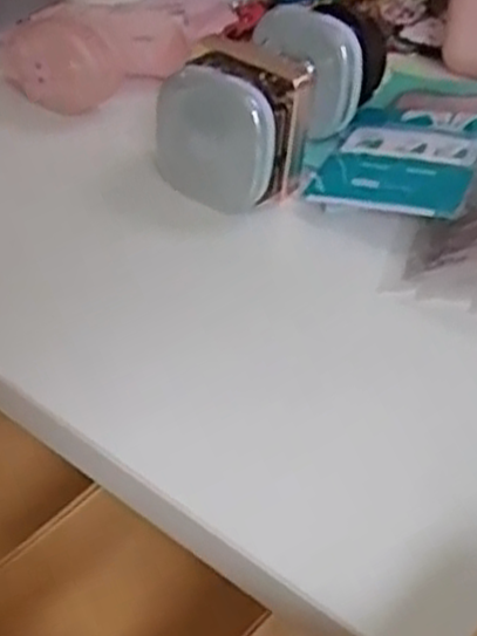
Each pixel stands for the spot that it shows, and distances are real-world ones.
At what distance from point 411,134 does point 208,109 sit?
0.465 ft

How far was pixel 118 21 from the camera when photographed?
0.602 meters

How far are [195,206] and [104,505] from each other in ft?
0.578

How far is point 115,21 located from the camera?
60.0cm

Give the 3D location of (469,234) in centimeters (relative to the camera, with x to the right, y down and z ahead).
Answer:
(12.1, -4.2, 46.4)

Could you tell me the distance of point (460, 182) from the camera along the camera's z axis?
0.502 meters

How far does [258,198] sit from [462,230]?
11.3cm

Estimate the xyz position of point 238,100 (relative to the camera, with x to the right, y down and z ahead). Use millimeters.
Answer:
(-1, -112, 461)

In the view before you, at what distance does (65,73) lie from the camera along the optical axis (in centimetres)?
55.9

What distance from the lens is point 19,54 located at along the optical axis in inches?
22.98

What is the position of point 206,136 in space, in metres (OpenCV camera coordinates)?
(-0.018, -0.096, 0.475)

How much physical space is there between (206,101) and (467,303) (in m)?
0.172

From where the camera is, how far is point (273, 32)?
54.8 centimetres

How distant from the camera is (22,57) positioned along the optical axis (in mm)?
580

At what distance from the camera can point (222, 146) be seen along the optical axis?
476mm

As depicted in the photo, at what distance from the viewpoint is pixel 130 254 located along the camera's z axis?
50.9 cm

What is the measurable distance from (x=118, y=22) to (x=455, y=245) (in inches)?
11.34

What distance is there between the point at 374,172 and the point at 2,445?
294mm
